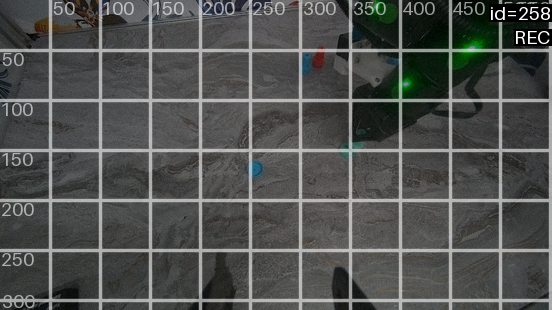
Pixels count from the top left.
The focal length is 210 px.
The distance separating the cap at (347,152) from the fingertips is 12.4 in.
